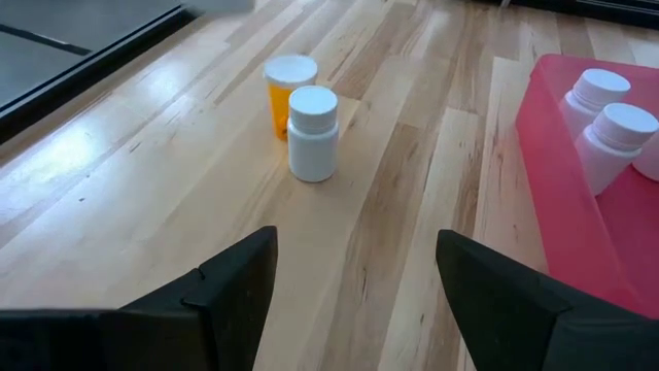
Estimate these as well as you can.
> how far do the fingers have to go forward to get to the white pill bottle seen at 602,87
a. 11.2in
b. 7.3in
b
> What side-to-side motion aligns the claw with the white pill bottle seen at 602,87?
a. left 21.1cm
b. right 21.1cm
b
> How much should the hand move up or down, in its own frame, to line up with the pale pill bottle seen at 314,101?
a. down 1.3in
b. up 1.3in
b
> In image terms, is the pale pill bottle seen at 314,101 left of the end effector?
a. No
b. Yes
b
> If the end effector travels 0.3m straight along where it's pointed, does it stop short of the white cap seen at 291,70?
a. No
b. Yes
a
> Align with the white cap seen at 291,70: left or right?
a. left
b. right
a
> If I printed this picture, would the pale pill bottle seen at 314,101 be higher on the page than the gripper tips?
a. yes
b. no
a
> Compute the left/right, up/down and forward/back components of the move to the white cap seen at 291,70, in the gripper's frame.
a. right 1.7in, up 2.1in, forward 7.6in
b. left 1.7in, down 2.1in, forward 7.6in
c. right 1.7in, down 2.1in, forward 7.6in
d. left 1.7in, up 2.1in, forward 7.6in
d
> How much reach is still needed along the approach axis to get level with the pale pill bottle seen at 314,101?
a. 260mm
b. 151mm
b
